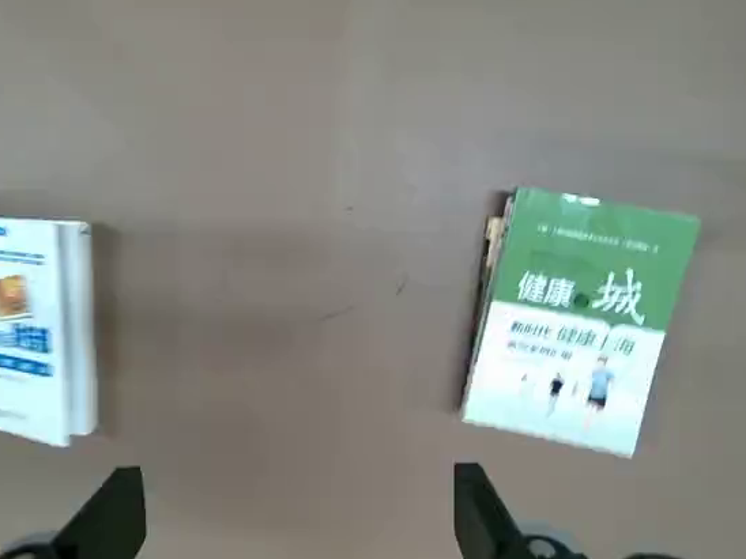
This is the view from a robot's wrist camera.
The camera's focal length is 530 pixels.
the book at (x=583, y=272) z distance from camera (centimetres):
50.5
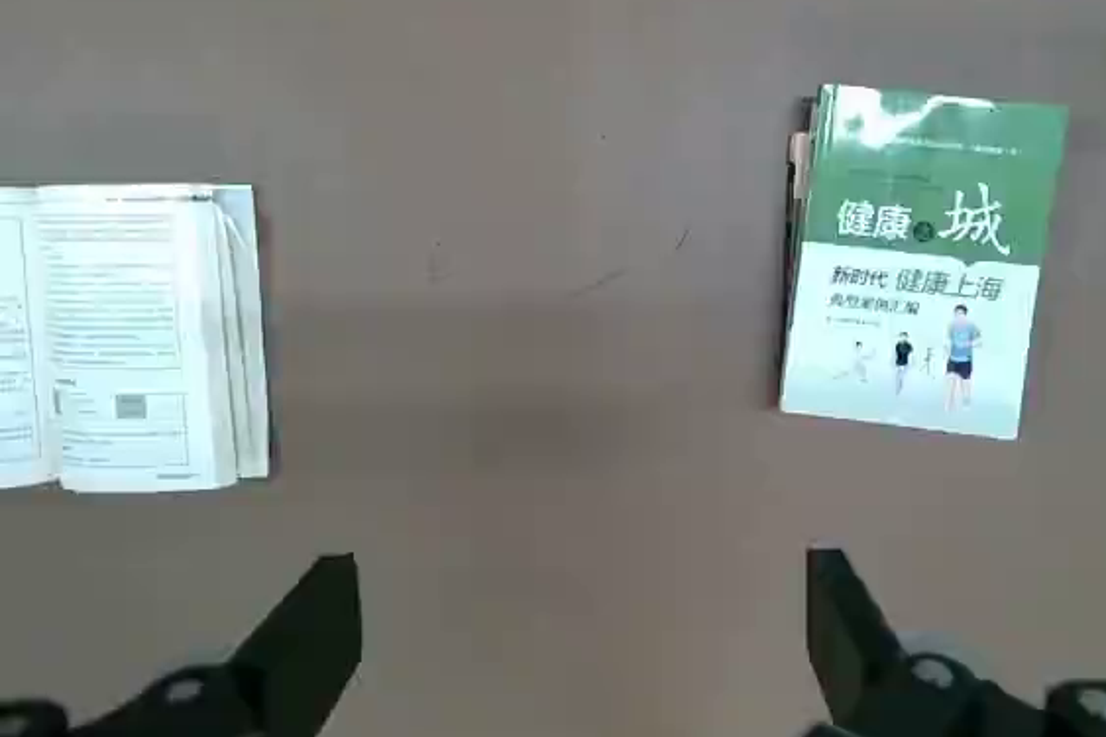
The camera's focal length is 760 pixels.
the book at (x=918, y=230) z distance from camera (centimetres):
54.3
